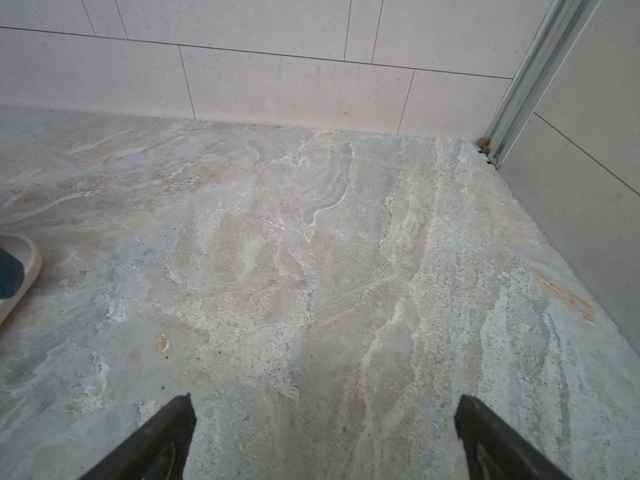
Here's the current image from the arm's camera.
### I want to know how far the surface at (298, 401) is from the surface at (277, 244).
It comes to 0.122m.

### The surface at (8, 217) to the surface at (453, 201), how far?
approx 0.424m

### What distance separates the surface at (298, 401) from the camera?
It's about 0.154m away.

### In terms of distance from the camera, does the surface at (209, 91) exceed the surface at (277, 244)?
Yes.

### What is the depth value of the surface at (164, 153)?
0.321m from the camera.

